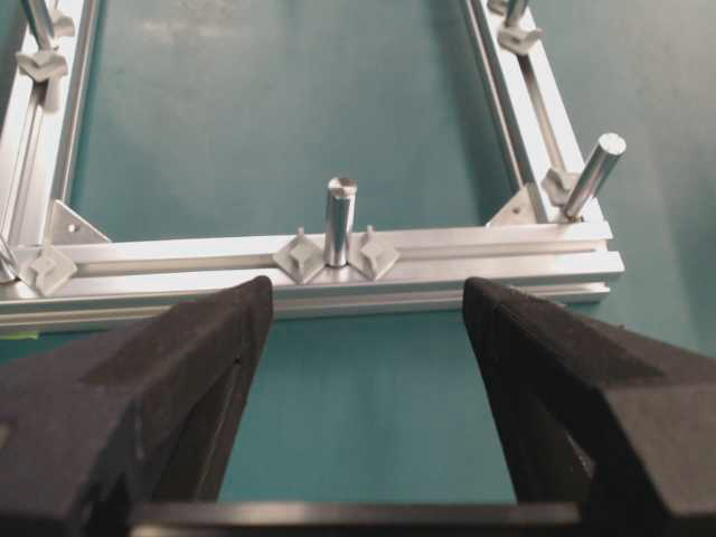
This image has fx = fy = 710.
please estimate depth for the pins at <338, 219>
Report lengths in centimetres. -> Its depth is about 30.0cm.
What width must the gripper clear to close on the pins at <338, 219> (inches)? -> Somewhere near 0.5in.
